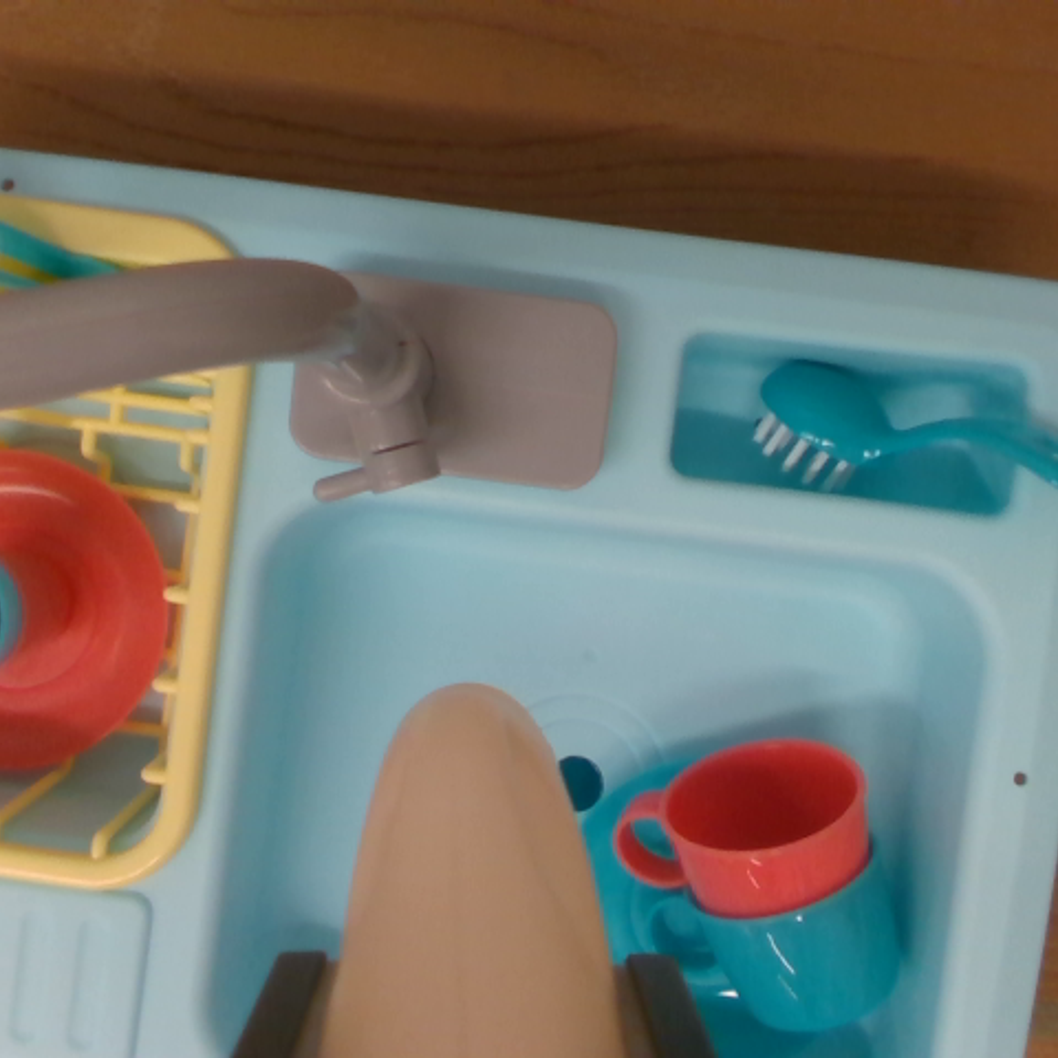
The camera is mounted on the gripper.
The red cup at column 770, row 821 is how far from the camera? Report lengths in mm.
Around 408 millimetres.
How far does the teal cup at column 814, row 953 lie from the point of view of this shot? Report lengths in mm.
Estimated at 381 millimetres.
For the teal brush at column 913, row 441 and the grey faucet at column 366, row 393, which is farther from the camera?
That would be the teal brush.
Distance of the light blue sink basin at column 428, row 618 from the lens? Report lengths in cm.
Close to 43.2 centimetres.
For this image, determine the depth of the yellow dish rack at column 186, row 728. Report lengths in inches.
Its depth is about 14.5 inches.
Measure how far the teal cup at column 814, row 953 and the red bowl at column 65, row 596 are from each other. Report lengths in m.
Roughly 0.245 metres in a straight line.
